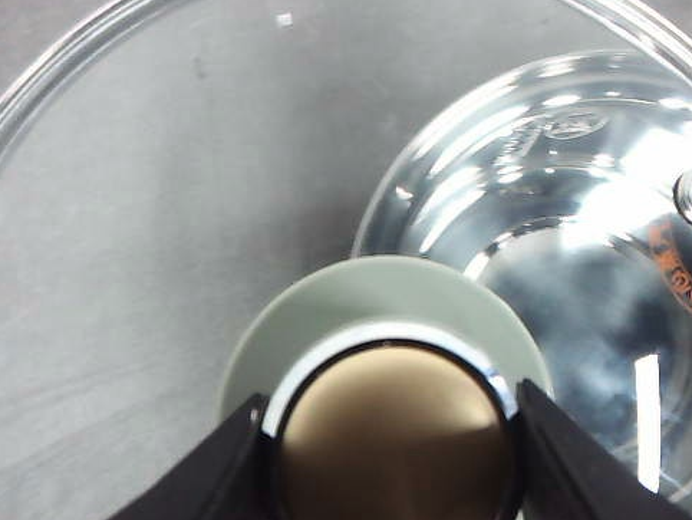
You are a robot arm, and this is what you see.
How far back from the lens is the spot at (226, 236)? 424 mm
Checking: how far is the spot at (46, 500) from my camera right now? 398 mm
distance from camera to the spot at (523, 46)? 438 mm
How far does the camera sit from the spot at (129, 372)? 410 mm
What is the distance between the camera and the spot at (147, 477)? 397 mm
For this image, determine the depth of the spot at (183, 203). 430 mm
